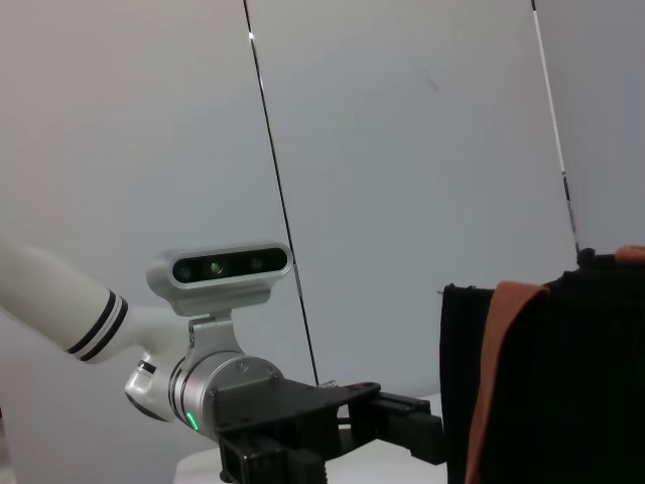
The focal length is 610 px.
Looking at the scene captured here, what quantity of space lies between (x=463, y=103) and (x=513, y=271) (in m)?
0.26

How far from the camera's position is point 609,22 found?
0.79 meters

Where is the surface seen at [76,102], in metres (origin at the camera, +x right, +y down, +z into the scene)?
(-0.346, -0.193, 0.842)

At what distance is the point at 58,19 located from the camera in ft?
2.74

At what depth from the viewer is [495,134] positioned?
2.971ft

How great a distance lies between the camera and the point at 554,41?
2.912 feet

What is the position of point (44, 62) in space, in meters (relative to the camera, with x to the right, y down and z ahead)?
(-0.385, -0.246, 0.835)

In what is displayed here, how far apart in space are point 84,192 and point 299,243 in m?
0.30

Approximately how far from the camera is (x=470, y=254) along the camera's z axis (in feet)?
2.99

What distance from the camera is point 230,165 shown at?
0.87 meters

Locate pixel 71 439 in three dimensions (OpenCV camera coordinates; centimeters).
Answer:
(-35.7, 27.1, 85.2)

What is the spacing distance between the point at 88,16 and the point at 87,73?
0.08m

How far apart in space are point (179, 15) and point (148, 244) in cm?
32.1

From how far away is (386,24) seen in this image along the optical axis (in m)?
0.88

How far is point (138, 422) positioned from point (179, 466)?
0.273 ft

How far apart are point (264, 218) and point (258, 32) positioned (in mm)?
262

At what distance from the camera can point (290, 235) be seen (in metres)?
0.88

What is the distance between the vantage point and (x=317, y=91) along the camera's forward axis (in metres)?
0.88
